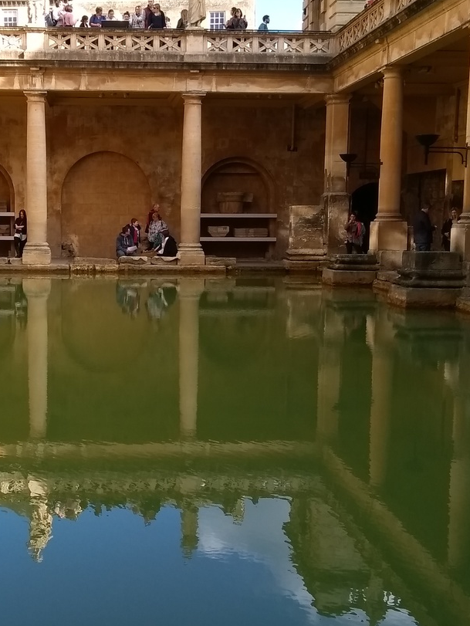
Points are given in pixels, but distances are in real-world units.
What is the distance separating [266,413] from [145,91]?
1529 cm

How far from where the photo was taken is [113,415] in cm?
609

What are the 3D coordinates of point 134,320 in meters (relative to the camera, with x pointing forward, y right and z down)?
(11.28, -1.41, 0.11)

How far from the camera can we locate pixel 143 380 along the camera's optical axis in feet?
24.1

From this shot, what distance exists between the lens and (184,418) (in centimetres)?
608

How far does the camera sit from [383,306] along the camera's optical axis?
13.4 meters

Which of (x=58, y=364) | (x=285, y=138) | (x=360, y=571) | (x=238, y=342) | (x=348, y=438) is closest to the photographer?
(x=360, y=571)

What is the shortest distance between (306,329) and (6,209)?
16031 millimetres

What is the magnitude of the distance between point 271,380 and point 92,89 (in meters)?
14.1

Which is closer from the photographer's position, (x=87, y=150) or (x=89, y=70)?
(x=89, y=70)

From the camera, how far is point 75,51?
19421 mm

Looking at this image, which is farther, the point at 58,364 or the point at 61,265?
the point at 61,265

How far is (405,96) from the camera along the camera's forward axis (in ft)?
75.5

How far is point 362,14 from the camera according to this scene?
18025 mm

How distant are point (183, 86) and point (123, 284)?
5938mm

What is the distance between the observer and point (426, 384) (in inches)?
293

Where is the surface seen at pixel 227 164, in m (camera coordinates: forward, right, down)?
(25.18, -0.27, -4.58)

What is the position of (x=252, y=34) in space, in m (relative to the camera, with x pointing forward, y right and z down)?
(20.42, 0.42, -6.96)

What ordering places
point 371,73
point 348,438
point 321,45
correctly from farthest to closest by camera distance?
point 321,45 → point 371,73 → point 348,438

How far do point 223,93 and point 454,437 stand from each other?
16.0m

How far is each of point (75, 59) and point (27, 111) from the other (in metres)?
2.83

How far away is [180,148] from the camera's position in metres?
24.4

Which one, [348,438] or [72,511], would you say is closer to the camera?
[72,511]
